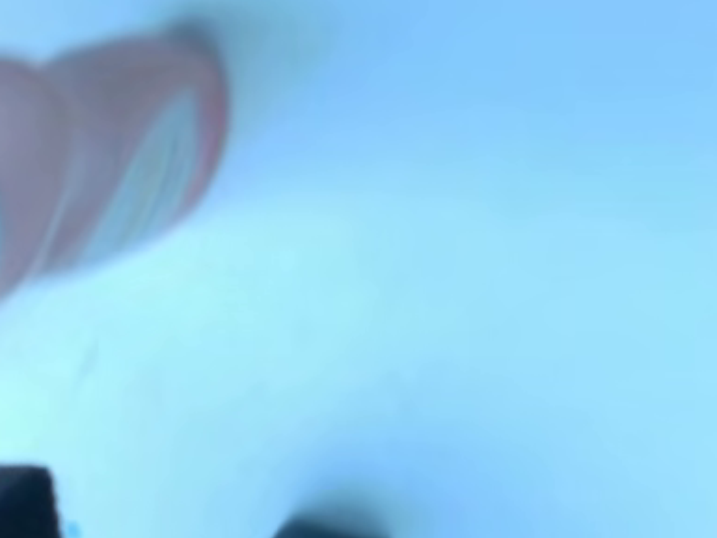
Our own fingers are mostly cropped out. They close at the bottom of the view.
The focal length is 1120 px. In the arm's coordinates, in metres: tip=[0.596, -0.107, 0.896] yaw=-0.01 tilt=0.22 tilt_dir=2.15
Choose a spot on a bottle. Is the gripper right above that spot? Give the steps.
Bottle: at (28, 170)
Spot straight below the gripper: (553, 219)
Offset right in the image: about -0.091 m
Offset up in the image: about 0.025 m
Image right, in the arm's axes = (cos(yaw), sin(yaw)) = (cos(-0.01), sin(-0.01)) = (1.000, -0.010)
Image up, in the arm's axes = (-sin(yaw), cos(yaw)) = (0.010, 1.000)
Move = offset right * image right + offset up * image up = -0.091 * (1.000, -0.010) + 0.025 * (0.010, 1.000) = (-0.091, 0.026) m
Goal = tip + move = (0.596, -0.107) + (-0.091, 0.026) = (0.505, -0.081) m
Length of the move = sqrt((-0.091)^2 + 0.026^2) = 0.095 m
Lined up (within 0.02 m)? 0.095 >= 0.02, so no
